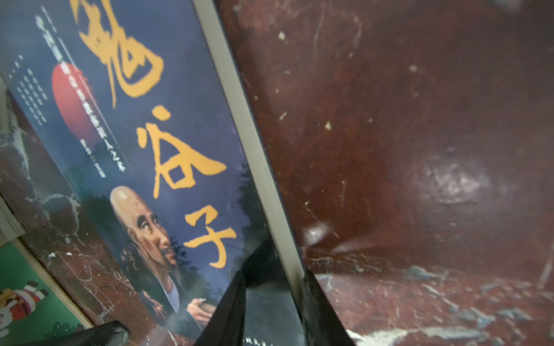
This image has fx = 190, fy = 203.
The surface at x=116, y=311 sits 23.8cm from the camera.
The surface at x=227, y=163 sits 7.4cm from the camera.
As the crow flies, the surface at x=478, y=275 to the surface at x=242, y=235 is 9.1cm.
